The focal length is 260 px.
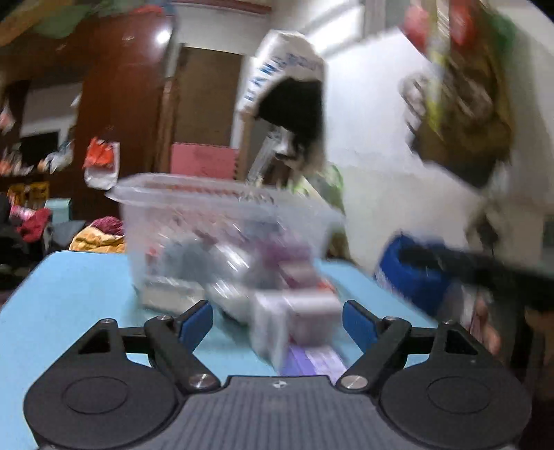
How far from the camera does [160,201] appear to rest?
0.786 feet

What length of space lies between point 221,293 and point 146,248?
0.102 m

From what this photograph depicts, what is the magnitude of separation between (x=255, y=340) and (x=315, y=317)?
6.2cm

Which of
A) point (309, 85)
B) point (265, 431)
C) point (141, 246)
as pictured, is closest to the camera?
point (265, 431)

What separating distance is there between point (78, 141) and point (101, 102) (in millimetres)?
414

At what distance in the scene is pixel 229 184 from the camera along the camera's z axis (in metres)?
0.429

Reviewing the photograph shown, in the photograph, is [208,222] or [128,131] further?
[128,131]

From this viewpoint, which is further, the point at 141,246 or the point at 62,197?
the point at 62,197

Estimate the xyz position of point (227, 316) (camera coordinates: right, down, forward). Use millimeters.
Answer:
(-57, 80, 285)

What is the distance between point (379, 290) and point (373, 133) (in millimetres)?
811

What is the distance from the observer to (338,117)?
1212 mm

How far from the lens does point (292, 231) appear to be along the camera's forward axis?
0.983 feet

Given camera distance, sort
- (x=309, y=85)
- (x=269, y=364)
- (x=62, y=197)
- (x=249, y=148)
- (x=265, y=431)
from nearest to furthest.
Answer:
(x=265, y=431) → (x=269, y=364) → (x=309, y=85) → (x=62, y=197) → (x=249, y=148)

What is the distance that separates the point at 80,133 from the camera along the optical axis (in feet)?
5.607

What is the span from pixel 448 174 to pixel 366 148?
445 millimetres

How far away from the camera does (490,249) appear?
51.1 cm

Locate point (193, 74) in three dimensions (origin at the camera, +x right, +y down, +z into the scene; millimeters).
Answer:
(-950, -1946, 2328)

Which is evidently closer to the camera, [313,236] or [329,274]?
[313,236]

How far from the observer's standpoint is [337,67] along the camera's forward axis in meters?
1.184

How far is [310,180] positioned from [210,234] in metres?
1.095

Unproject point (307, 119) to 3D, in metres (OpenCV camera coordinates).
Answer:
(0.167, -0.713, 1.320)

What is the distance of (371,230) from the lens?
40.29 inches

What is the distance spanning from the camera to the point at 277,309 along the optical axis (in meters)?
0.209
